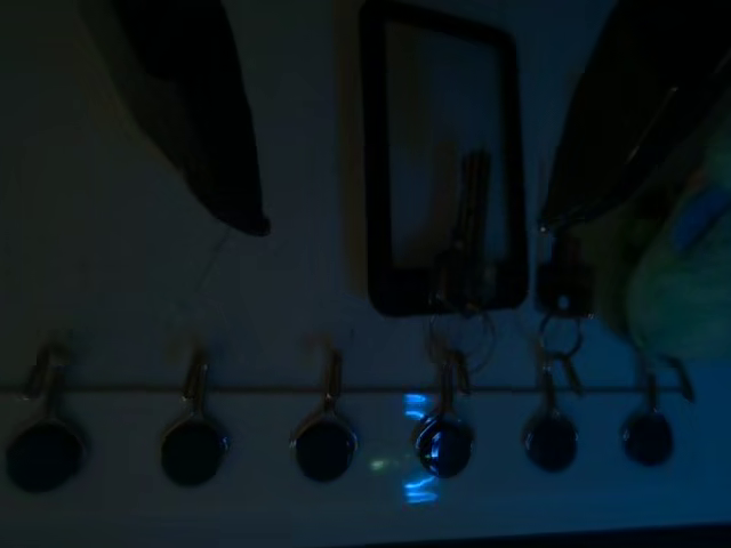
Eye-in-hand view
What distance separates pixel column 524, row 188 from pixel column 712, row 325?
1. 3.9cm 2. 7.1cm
2.

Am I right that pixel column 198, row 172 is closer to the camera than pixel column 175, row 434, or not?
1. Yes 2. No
1.

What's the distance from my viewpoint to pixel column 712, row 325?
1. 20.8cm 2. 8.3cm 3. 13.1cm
3.

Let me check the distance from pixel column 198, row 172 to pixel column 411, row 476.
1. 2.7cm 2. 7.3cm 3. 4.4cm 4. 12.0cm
4.

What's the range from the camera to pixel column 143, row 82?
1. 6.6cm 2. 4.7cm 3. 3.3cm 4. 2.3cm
1.

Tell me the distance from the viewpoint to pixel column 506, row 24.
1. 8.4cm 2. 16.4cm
2.

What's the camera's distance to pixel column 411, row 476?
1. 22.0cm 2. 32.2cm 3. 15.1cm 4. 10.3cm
3.

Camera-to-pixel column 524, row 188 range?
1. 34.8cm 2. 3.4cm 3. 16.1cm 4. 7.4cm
3.

